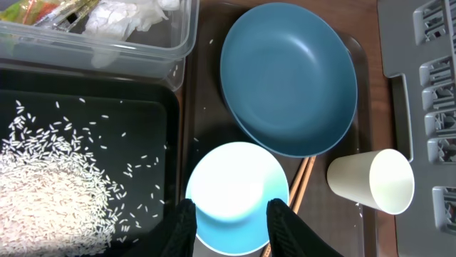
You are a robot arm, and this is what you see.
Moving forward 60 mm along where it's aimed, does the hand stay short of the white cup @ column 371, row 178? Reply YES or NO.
YES

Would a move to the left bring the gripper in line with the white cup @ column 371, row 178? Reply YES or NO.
NO

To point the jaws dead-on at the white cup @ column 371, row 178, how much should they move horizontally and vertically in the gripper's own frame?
right by 164 mm, then down by 96 mm

